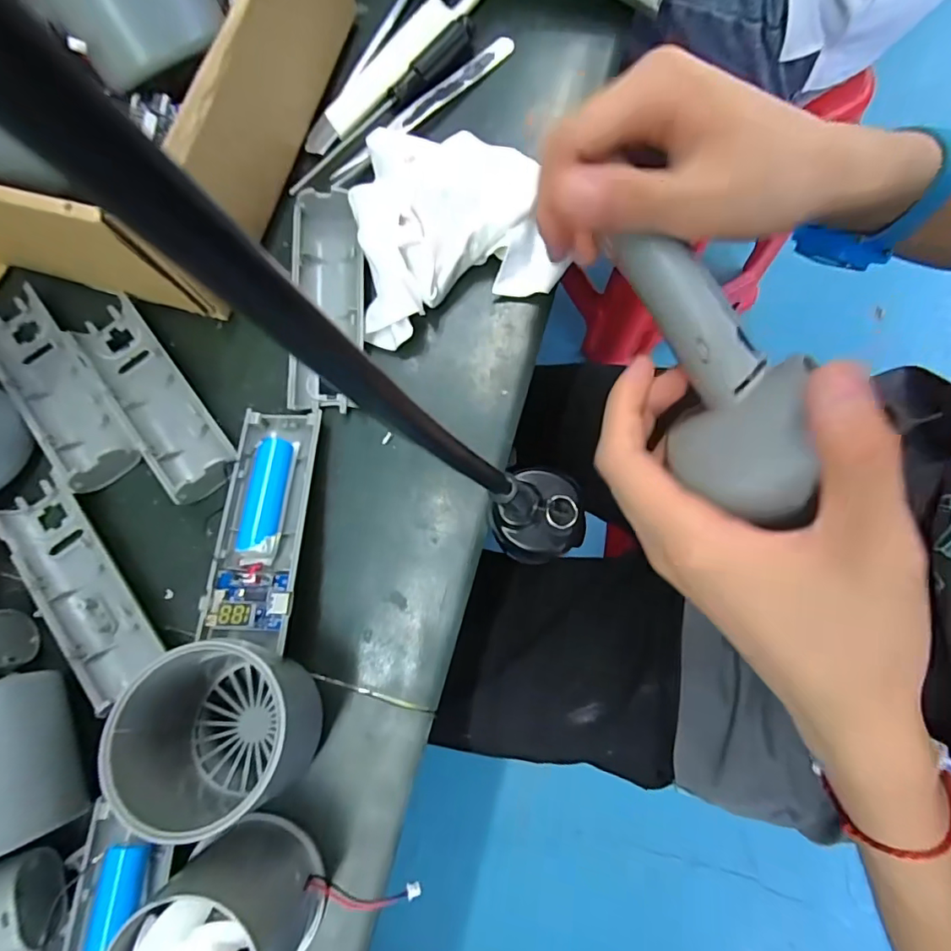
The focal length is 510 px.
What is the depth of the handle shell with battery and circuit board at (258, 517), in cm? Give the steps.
Opposite edges: (280, 414), (239, 638)
Physical size ≈ 9.6 cm
Size in the image = √((280 - 239)² + (638 - 414)²) = 228 px
Depth = focal length × physical size / size in the image = 510 × 9.6 / 228 = 21.5 cm
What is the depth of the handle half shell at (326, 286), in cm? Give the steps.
Opposite edges: (330, 191), (323, 407)
Physical size ≈ 10.3 cm
Size in the image = √((330 - 323)² + (407 - 191)²) = 216 px
Depth = focal length × physical size / size in the image = 510 × 10.3 / 216 = 24.3 cm
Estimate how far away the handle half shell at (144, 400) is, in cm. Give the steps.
Opposite edges: (88, 322), (210, 494)
Physical size ≈ 9.8 cm
Size in the image = √((210 - 88)² + (494 - 322)²) = 211 px
Depth = focal length × physical size / size in the image = 510 × 9.8 / 211 = 23.7 cm
